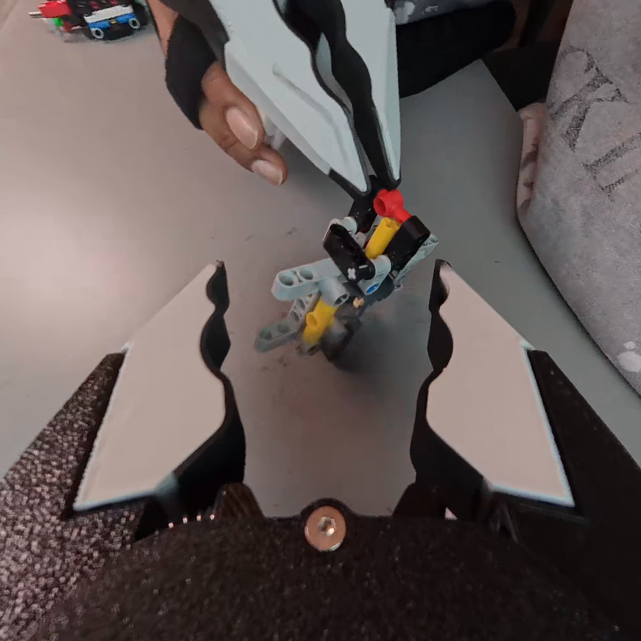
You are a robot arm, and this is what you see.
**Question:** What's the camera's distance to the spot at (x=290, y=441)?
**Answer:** 168 millimeters.

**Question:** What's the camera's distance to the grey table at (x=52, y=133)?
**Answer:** 269 millimeters.

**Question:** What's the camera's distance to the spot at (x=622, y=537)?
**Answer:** 54 millimeters.

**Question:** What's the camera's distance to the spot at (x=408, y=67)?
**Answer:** 253 millimeters.

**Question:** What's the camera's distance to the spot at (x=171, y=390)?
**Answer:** 81 millimeters.

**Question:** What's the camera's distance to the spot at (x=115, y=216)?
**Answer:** 231 millimeters.

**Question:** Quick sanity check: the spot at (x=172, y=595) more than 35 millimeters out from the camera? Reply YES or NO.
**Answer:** YES.

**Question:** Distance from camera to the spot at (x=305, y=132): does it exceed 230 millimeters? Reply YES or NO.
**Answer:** NO.

